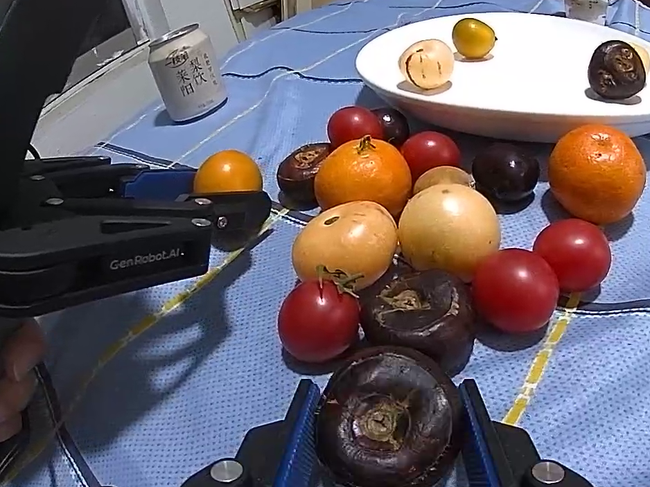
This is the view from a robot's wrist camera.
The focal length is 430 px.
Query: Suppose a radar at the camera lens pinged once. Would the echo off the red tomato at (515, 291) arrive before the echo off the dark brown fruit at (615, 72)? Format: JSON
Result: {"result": "yes"}
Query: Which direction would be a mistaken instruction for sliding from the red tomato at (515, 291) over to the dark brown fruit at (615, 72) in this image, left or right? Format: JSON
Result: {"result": "left"}
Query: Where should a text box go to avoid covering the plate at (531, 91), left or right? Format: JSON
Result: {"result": "left"}
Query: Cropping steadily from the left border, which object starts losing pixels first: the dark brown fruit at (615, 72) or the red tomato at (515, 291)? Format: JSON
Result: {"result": "the red tomato"}
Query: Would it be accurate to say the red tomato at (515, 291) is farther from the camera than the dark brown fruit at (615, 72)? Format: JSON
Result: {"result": "no"}
